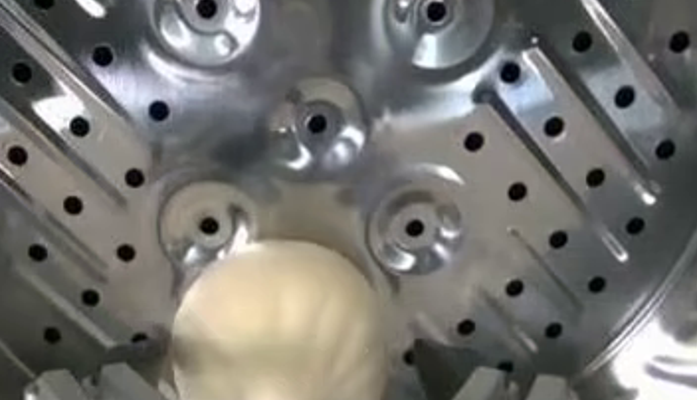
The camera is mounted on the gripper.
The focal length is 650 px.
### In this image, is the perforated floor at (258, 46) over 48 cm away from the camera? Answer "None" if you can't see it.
nope

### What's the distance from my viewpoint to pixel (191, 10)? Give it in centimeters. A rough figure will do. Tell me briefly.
Around 20 cm.

